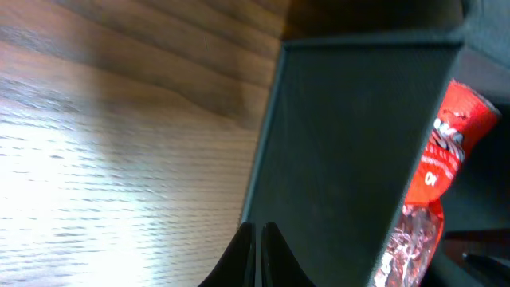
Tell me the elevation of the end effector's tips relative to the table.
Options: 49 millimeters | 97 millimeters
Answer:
49 millimeters
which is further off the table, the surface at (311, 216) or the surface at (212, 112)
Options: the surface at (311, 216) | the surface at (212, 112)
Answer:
the surface at (311, 216)
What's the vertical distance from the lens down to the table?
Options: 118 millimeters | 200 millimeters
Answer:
118 millimeters
